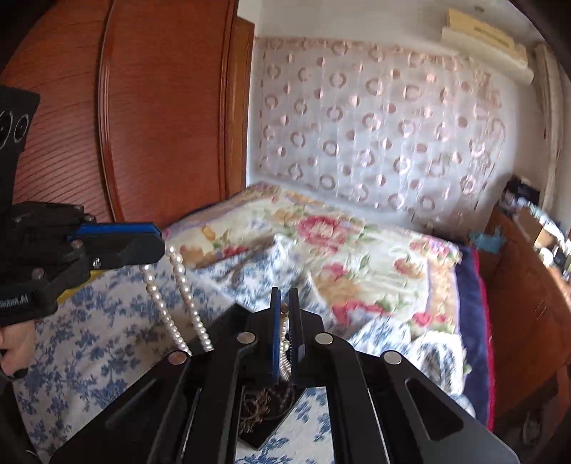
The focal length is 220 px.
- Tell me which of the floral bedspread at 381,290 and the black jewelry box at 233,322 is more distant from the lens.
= floral bedspread
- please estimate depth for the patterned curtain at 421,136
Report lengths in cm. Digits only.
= 137.3
